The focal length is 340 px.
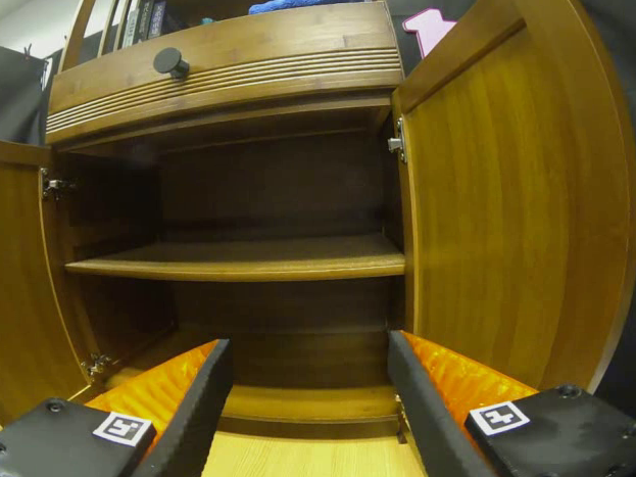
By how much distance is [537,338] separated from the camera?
0.133m

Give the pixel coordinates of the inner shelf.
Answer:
(247, 260)

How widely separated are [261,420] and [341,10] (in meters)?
0.728

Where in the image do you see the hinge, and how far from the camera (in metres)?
(56,186), 0.408 metres

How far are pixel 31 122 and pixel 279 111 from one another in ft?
4.226

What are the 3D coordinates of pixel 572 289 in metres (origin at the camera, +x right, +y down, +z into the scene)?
(0.109, 0.029, 0.108)

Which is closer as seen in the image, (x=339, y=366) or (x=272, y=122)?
(x=272, y=122)

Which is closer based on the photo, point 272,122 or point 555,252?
point 555,252

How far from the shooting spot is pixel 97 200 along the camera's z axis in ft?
1.737

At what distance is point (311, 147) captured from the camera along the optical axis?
74.5cm

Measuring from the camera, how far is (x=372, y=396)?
51.2 centimetres

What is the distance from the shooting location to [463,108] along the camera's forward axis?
0.621 ft

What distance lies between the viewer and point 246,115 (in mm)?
385

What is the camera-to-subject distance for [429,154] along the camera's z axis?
277 mm

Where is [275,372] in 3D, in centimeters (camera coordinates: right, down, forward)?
(-8.4, 31.6, 62.0)

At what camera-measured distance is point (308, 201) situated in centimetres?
77.4

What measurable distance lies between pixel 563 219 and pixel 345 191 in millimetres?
657

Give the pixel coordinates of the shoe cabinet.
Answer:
[226, 61]

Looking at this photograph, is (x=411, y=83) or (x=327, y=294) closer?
(x=411, y=83)

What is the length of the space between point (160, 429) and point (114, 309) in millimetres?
619
